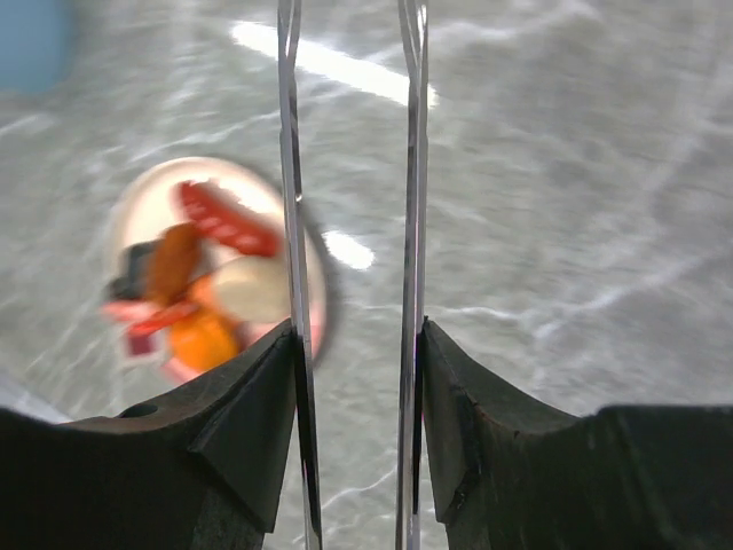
estimated depth of pixel column 195, row 164 - 34.9 centimeters
further back: pixel column 708, row 213 or pixel column 297, row 123 - pixel column 297, row 123
d(pixel column 195, row 164, pixel column 652, row 258) - 32.7 centimeters
